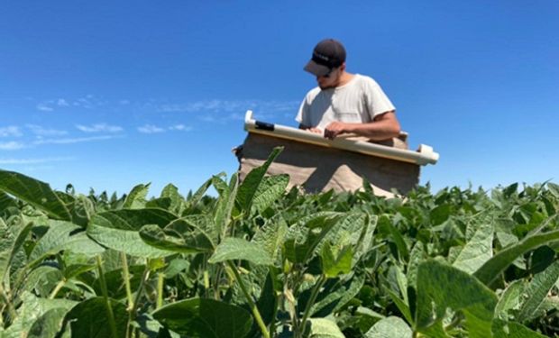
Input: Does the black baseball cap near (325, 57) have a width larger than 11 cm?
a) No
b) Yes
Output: b)
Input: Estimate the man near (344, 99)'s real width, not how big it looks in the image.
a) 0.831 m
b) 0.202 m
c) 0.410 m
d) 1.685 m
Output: c)
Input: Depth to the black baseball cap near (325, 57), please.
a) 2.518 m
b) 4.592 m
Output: b)
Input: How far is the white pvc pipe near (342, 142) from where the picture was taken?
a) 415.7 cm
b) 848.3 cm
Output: a)
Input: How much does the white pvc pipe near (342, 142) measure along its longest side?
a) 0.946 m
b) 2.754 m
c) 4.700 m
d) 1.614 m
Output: a)
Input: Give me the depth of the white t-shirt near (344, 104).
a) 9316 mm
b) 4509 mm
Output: b)
